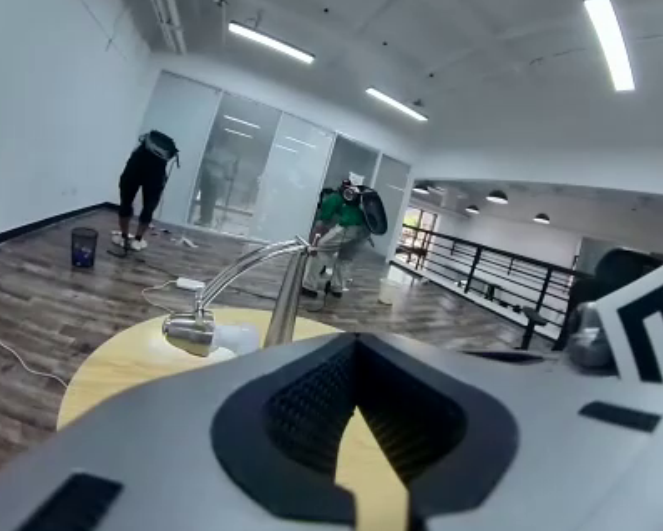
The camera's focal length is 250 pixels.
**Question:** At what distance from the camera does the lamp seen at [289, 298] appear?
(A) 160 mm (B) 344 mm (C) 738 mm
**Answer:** B

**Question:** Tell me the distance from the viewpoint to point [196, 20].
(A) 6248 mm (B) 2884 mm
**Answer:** B

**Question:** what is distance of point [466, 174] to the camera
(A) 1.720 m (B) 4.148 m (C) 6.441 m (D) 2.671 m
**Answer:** B

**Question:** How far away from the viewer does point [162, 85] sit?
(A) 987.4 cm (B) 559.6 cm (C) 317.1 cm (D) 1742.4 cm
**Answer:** C

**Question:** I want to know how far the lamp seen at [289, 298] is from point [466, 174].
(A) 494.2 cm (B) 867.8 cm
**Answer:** A

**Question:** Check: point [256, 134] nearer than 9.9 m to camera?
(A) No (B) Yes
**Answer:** B

